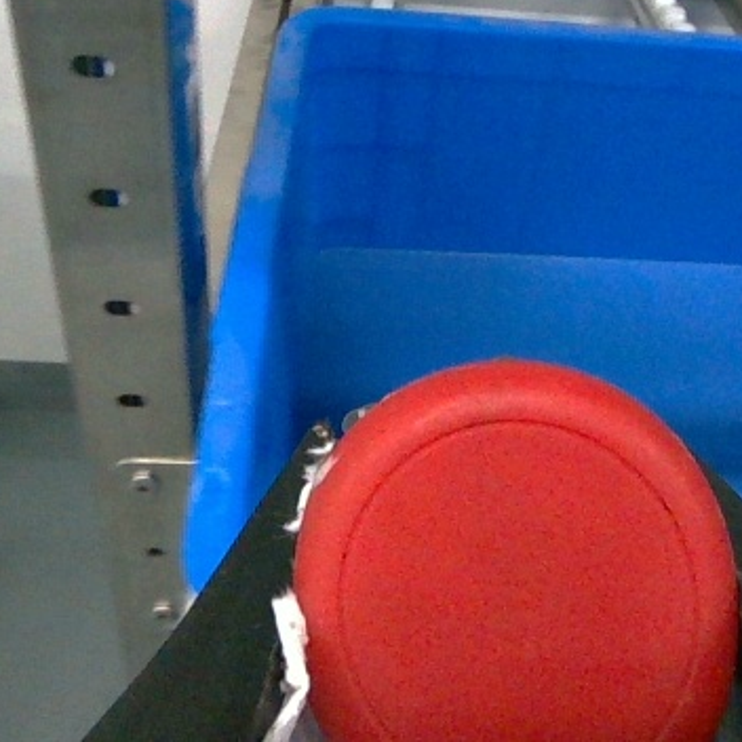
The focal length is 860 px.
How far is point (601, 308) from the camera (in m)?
0.51
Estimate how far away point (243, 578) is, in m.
0.07
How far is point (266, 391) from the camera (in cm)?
27.4
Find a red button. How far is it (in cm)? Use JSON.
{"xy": [515, 563], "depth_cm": 6.6}
